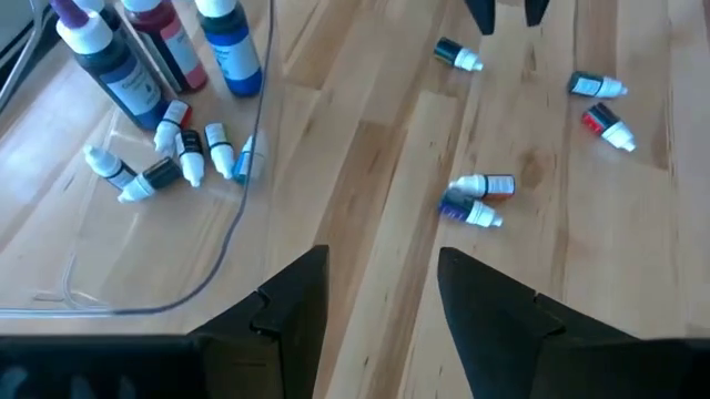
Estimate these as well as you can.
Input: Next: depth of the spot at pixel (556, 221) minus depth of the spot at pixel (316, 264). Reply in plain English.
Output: The camera's distance to the spot at pixel (556, 221) is greater than its distance to the spot at pixel (316, 264) by 0.198 m.
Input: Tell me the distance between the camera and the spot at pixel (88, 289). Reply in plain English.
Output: Along the camera's viewing axis, the spot at pixel (88, 289) is 0.264 m out.
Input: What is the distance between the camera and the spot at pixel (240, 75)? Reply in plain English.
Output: The camera is separated from the spot at pixel (240, 75) by 0.306 m.
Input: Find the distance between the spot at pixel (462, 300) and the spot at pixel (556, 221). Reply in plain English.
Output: A string stretched from the spot at pixel (462, 300) to the spot at pixel (556, 221) would measure 0.240 m.
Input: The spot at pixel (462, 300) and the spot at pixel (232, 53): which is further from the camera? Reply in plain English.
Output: Between the spot at pixel (462, 300) and the spot at pixel (232, 53), the greater distance from the camera belongs to the spot at pixel (232, 53).
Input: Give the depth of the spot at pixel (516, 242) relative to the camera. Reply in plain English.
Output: Measured from the camera, the spot at pixel (516, 242) is 0.281 m away.
